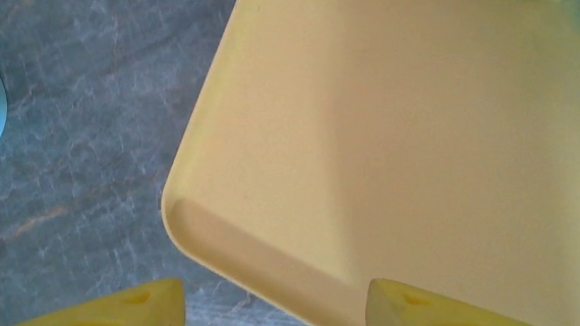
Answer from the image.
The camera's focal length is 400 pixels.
<question>How far apart sideways are the gripper tips and the tray located at (353, 162), and in what direction?
Options: left by 4 centimeters | right by 4 centimeters</question>
<answer>right by 4 centimeters</answer>
<question>how far forward must the claw go to be level with the tray located at (353, 162)
Options: 14 centimeters | 19 centimeters</question>
<answer>14 centimeters</answer>
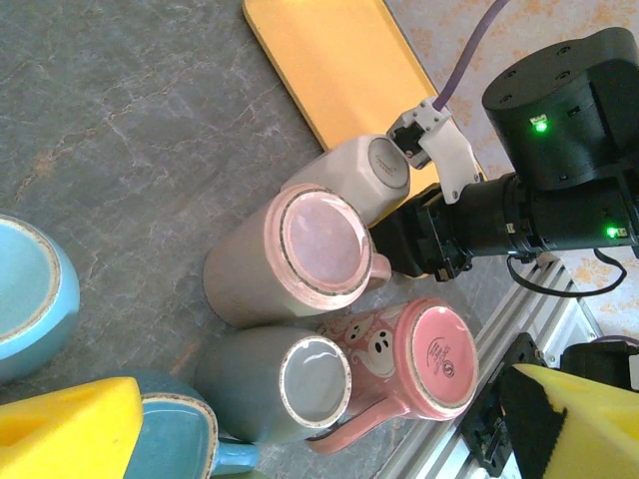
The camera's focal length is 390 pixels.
<question>How far apart sideways are the gripper tips and the pink ghost mug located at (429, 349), and in what direction?
Options: right by 8 centimeters | left by 8 centimeters</question>
<answer>right by 8 centimeters</answer>
<question>how far forward must the claw go to be level with the pink ghost mug
Options: 15 centimeters | 32 centimeters | 71 centimeters | 156 centimeters</question>
<answer>15 centimeters</answer>
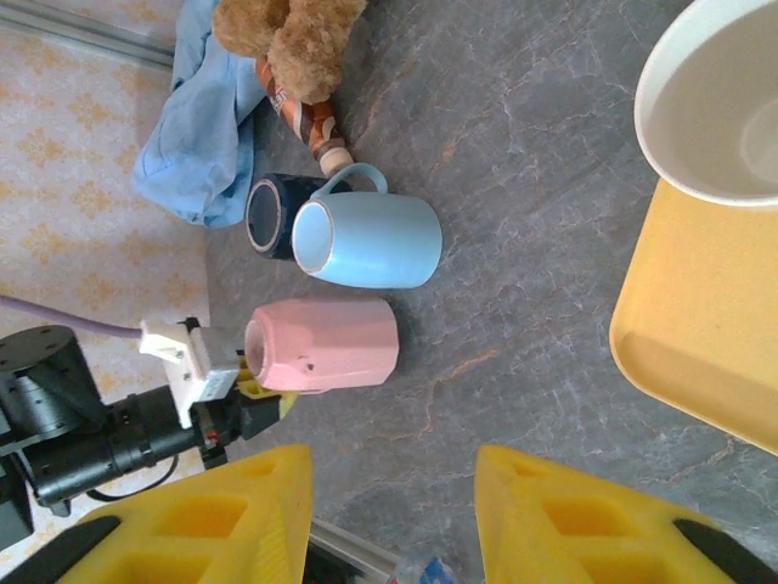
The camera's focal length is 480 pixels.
<question>How far apart sideways are the gripper tips and the light-blue mug located at (371, 239), and in what direction? Round it.</question>
<answer>left by 2 centimeters</answer>
<question>how far forward must the claw go to be level with the pink mug located at (322, 347)
Options: 9 centimeters | 25 centimeters | 15 centimeters</question>
<answer>25 centimeters</answer>
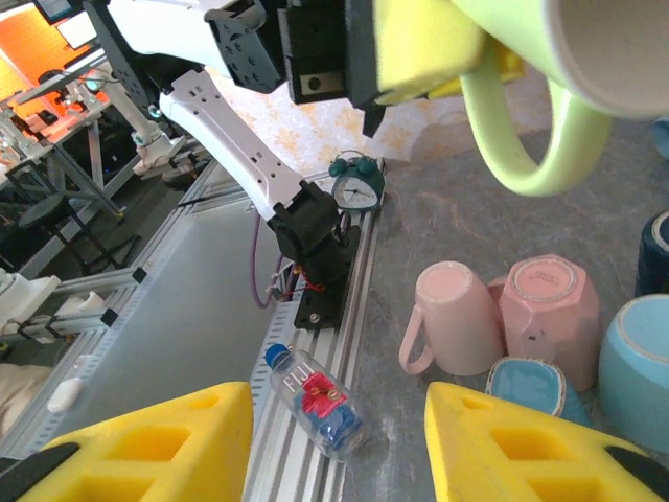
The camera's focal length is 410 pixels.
<question>How far apart sideways are the gripper tips and the blue mug located at (640, 356), and in what direction?
Options: left by 20 centimeters | right by 20 centimeters</question>
<answer>right by 20 centimeters</answer>
<question>how far forward must the claw go to be level with the blue mug located at (640, 356)
Options: 31 centimeters | 6 centimeters | 14 centimeters</question>
<answer>14 centimeters</answer>
